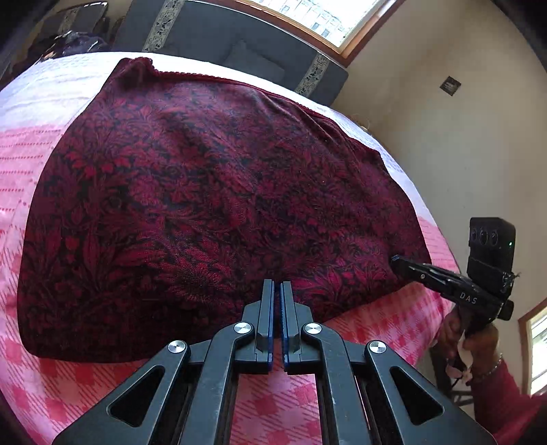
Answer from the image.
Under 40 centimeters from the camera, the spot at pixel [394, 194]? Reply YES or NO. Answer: YES
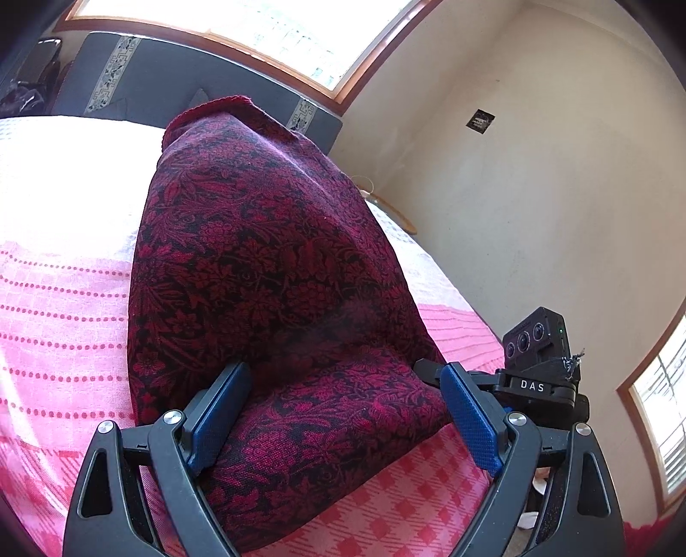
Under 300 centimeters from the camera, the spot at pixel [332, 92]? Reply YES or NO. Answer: YES
